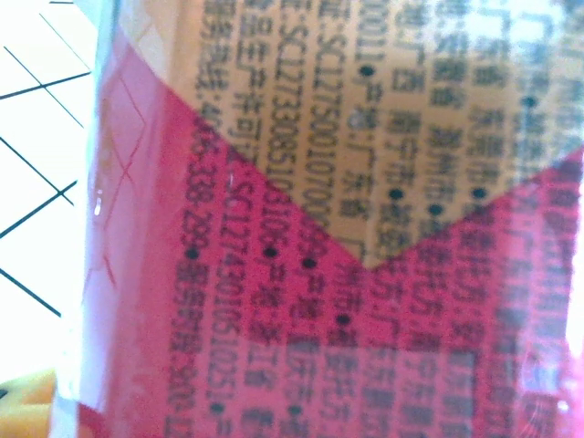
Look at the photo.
<question>Does the point at <74, 168> or the point at <47, 231> sit farther from the camera?</question>
<answer>The point at <74, 168></answer>
<question>In three-dimensional space, how far apart are the point at <65, 115> and the point at <65, 259>, in millimetres?</question>
<answer>183 mm</answer>
<question>How far is the point at <14, 177> from where the picture was taken, in millimetres?</question>
<answer>318 mm</answer>
<question>Range to the point at <65, 259>, in millimetres?</question>
<answer>320 mm</answer>
<question>Compared with the point at <70, 70>, is the point at <62, 133> farther from the camera?</question>
<answer>No</answer>
<question>distance the point at <14, 177> and the point at <62, 133>
Report lengths in millimetres.</question>
<answer>90 mm</answer>
